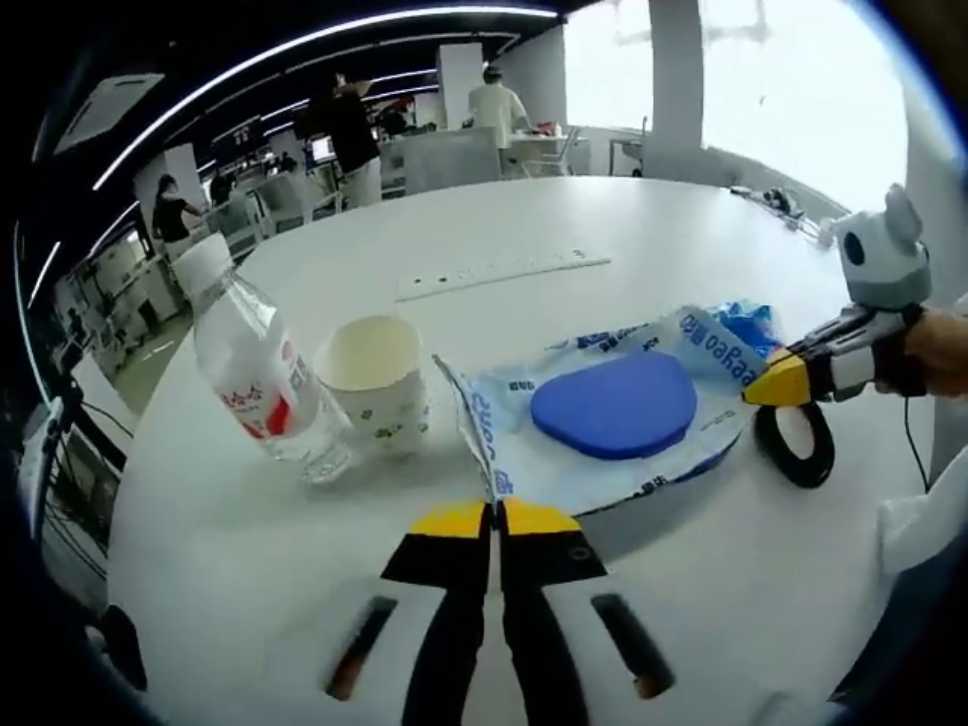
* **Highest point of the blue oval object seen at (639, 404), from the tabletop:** 5 cm.
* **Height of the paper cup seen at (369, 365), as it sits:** 8 cm.
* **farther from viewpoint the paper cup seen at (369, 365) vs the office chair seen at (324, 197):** The office chair.
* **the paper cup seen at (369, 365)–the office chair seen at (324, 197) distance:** 258 cm.
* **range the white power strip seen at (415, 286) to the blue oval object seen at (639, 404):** 31 cm.
